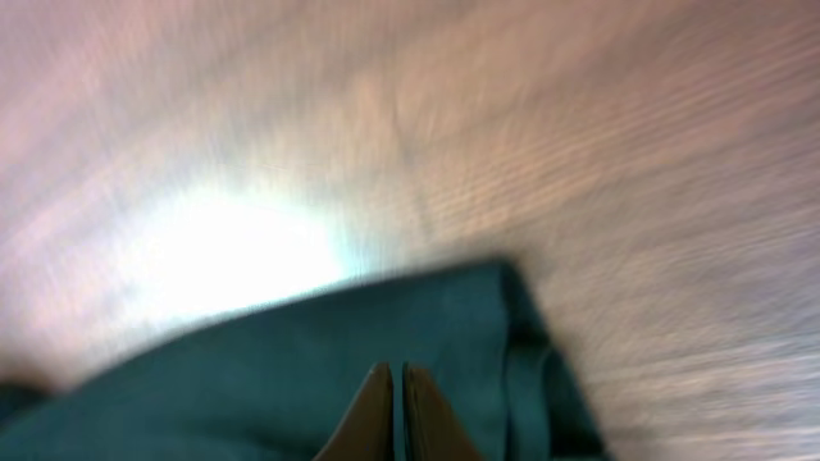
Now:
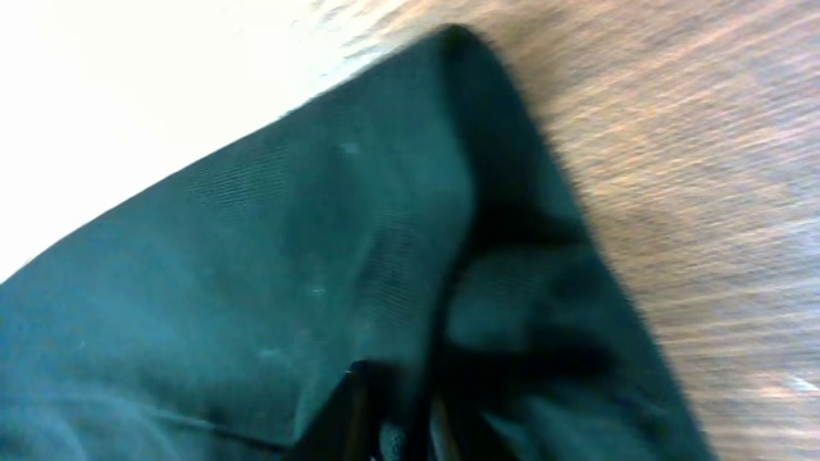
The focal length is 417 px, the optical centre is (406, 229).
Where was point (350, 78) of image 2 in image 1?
[436, 255]
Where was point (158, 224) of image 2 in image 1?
[285, 319]
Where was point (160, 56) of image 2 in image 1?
[314, 222]
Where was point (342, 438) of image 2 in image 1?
on the gripper
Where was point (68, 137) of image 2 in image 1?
[219, 255]
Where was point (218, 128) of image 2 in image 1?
[346, 267]
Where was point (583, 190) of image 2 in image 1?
[549, 322]
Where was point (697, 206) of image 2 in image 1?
[597, 334]
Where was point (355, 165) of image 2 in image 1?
[433, 299]
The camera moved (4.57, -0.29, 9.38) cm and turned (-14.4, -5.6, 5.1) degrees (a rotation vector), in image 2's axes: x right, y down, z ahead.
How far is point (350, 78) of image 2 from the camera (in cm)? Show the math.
Match in image 1: (436, 255)
Lens distortion: small
Without the rotation = (436, 255) rotated by (14.4, 5.6, -5.1) degrees = (476, 144)
Disparity in x = 476 - 350 = 126 px
Pixels from centre = 476 - 406 = 70 px
Depth = (focal length * move right - pixels from centre * move ahead) / disparity = (417 * 4.57 - 70 * 9.38) / 126 = (1905.69 - 656.6) / 126 = 1249.09 / 126 = 9.9 cm
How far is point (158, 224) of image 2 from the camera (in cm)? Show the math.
Match in image 1: (285, 319)
Lens distortion: small
Without the rotation = (285, 319) rotated by (14.4, 5.6, -5.1) degrees = (334, 220)
Disparity in x = 334 - 158 = 176 px
Pixels from centre = 334 - 406 = -72 px
Depth = (focal length * move right - pixels from centre * move ahead) / disparity = (417 * 4.57 - (-72) * 9.38) / 176 = (1905.69 - (-675.36)) / 176 = 2581.05 / 176 = 14.7 cm
